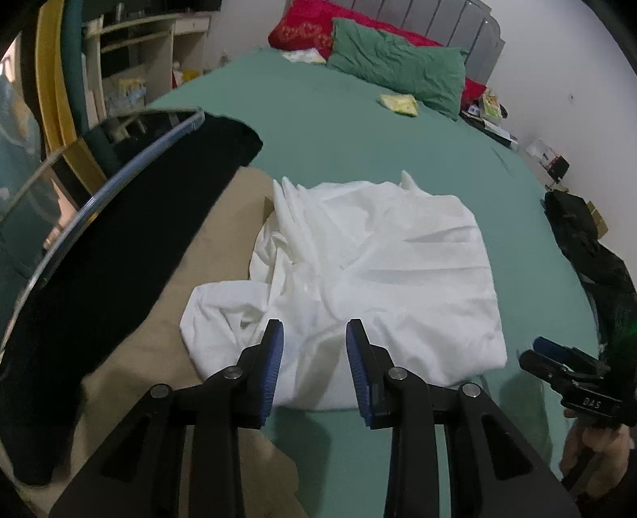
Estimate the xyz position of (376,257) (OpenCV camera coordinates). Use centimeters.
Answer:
(4.0, -0.1, 17.0)

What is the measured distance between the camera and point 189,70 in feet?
3.557

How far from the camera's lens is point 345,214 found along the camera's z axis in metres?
0.188

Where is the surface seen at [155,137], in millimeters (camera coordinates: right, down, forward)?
(-103, -77, 119)

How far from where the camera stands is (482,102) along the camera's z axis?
2.936 feet

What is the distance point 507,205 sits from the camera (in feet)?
1.400

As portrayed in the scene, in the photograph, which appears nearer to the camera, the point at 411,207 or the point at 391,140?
the point at 411,207

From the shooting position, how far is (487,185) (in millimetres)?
445

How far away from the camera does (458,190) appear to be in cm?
37.7

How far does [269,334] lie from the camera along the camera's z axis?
99 millimetres

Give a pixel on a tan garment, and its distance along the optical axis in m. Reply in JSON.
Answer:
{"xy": [148, 340], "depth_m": 0.089}

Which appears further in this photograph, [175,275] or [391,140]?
[391,140]

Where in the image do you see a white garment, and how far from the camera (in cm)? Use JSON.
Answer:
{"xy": [377, 259], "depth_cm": 16.9}

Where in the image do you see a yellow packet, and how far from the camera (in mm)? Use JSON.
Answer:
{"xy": [399, 104], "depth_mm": 571}

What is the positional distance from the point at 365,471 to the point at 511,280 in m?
0.306

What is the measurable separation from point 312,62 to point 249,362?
3.738 feet

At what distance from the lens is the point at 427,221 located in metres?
0.191

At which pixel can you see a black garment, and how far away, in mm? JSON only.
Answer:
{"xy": [116, 238], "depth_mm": 88}

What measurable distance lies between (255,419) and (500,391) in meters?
0.247

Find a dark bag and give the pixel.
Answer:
(592,255)

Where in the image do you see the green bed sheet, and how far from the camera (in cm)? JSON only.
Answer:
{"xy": [337, 129], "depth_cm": 38.8}

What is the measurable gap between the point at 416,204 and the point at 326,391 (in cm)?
16.3

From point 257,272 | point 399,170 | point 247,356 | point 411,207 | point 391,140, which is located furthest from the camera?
point 391,140
